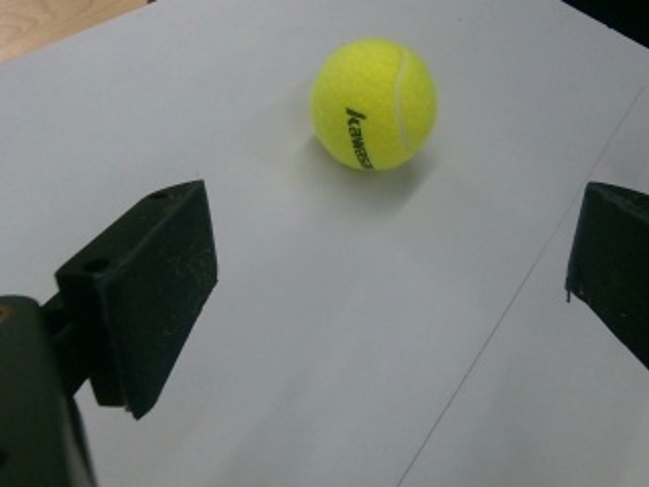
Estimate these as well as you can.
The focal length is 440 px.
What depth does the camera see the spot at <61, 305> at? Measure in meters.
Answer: approx. 0.072 m
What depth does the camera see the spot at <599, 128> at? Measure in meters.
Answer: approx. 0.299 m
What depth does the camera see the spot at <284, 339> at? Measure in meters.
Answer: approx. 0.196 m
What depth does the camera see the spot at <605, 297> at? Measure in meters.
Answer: approx. 0.085 m
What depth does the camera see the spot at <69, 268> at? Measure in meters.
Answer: approx. 0.070 m
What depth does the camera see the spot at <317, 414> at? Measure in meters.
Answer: approx. 0.181 m
